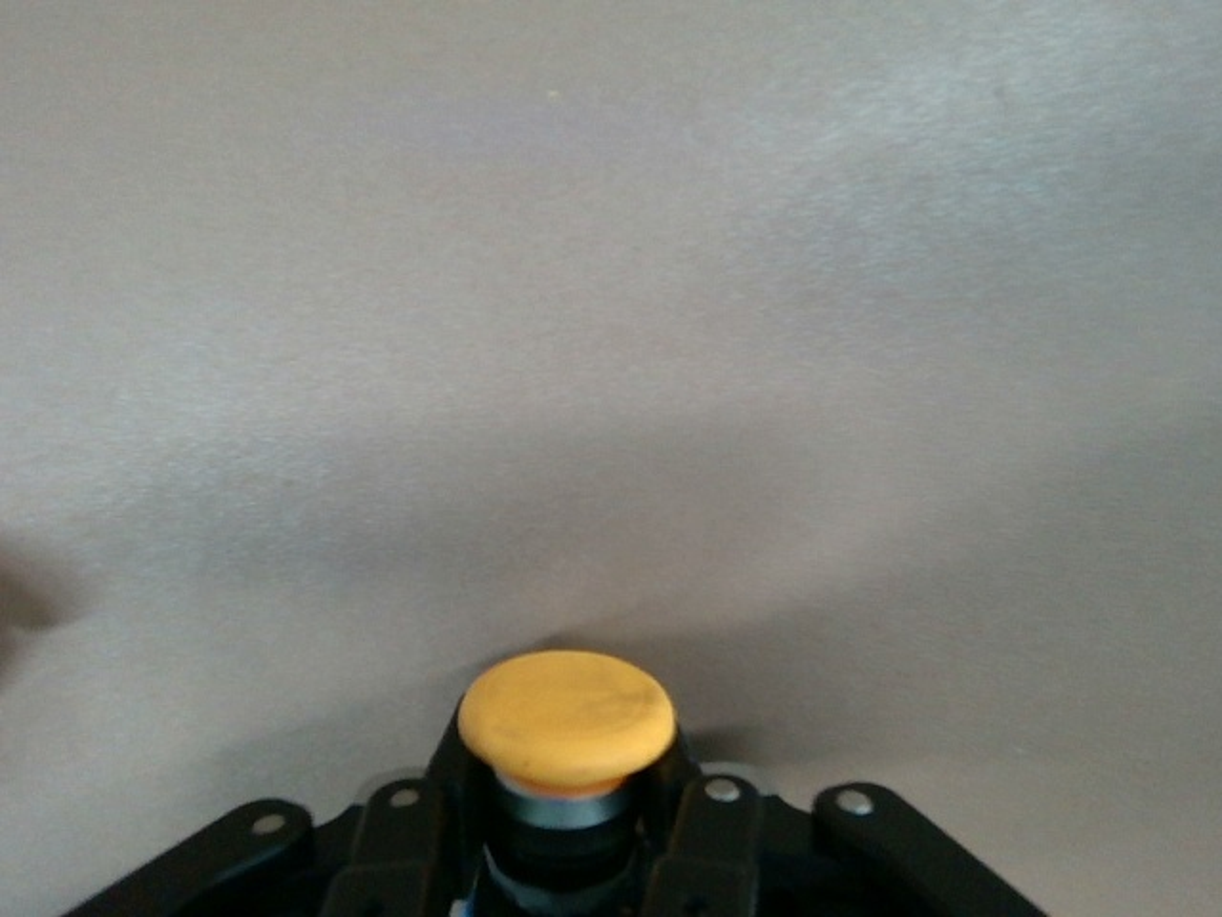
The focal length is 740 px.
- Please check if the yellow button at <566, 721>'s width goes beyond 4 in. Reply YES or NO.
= NO.
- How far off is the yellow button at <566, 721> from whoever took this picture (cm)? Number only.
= 12.4
